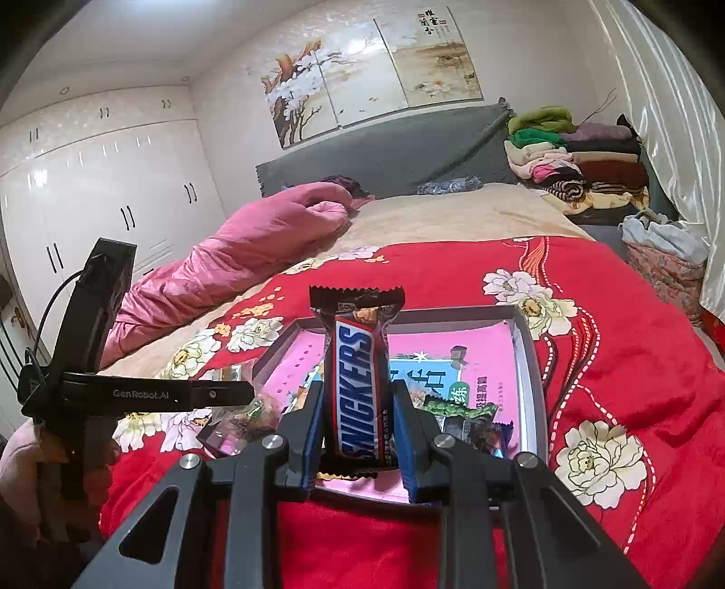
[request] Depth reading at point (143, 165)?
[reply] About 173 cm.
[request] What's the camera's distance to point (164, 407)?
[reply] 12 cm.
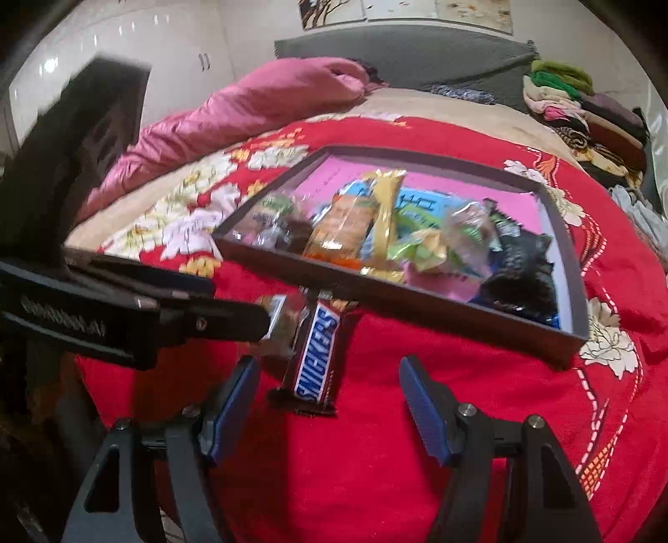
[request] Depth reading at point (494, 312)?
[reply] About 12 cm.
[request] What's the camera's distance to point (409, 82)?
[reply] 135 cm.
